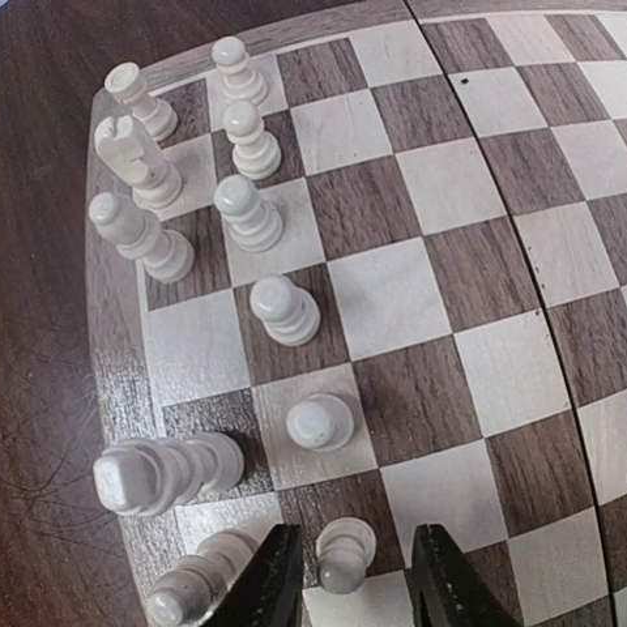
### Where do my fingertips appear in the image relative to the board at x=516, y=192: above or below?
below

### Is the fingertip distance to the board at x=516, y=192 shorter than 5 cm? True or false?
false

